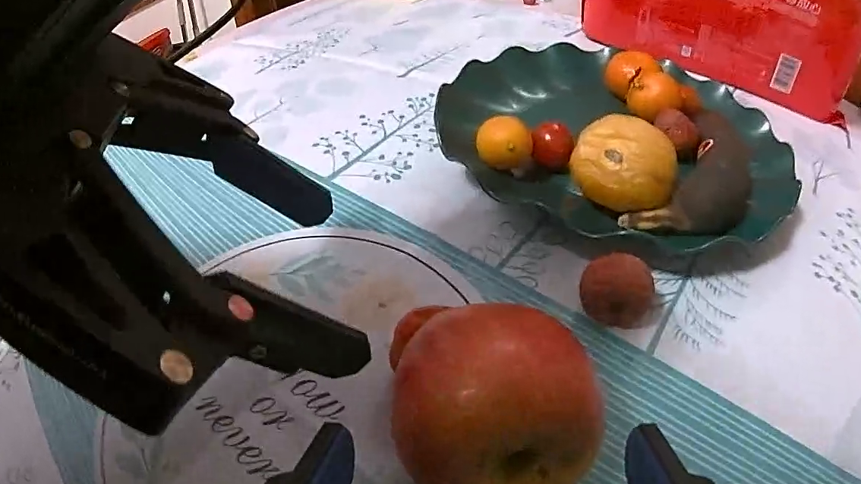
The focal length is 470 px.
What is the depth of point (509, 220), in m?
0.242
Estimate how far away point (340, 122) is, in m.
0.308
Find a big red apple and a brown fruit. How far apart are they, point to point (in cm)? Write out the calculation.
Big red apple: pixel (497, 419), depth ≈ 11.2 cm
Brown fruit: pixel (616, 286), depth ≈ 18.3 cm
Gap in the image plane ≈ 6.1 cm
Depth gap = 18.3 − 11.2 = 7.1 cm
Total distance = √(gap in the image plane² + depth gap²) = √(6.1² + 7.1²) = 9.4 cm
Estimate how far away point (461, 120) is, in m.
0.272
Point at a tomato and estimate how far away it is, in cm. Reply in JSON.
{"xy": [553, 139], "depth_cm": 24.6}
